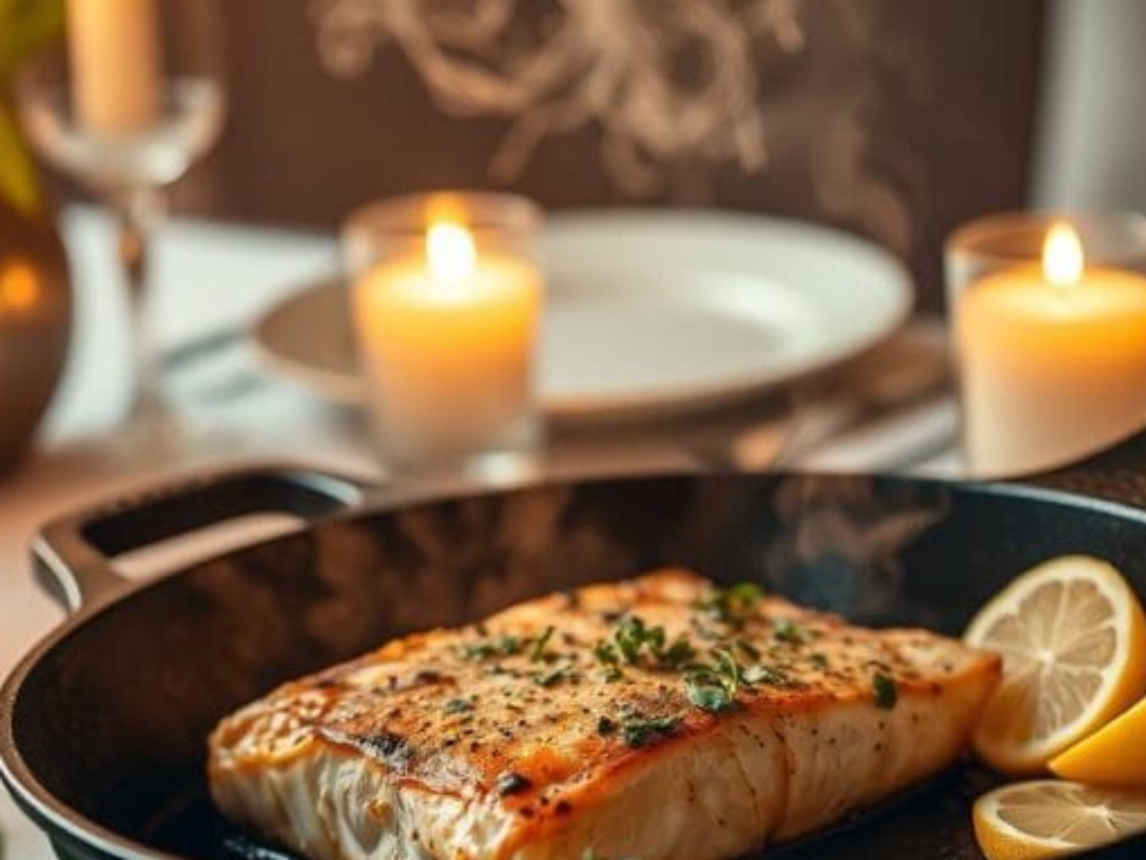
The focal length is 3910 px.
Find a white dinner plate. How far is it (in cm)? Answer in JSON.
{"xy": [651, 311], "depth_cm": 134.1}
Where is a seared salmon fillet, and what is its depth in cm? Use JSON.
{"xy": [593, 744], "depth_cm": 85.1}
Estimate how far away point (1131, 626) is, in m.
0.890
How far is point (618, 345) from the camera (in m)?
1.305
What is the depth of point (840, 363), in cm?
123.1
